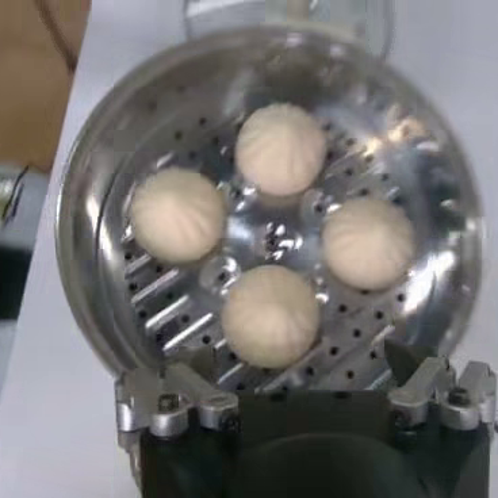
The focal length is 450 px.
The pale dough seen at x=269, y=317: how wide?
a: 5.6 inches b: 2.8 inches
b: 2.8 inches
